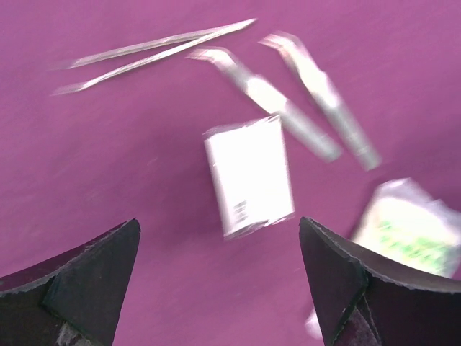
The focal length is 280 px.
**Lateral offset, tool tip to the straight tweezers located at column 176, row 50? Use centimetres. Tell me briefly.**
Around 2.7 centimeters to the left.

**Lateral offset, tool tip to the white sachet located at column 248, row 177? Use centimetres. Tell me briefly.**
Around 1.8 centimeters to the right.

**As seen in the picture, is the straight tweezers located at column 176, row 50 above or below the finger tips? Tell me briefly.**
In the picture, the straight tweezers located at column 176, row 50 is above the finger tips.

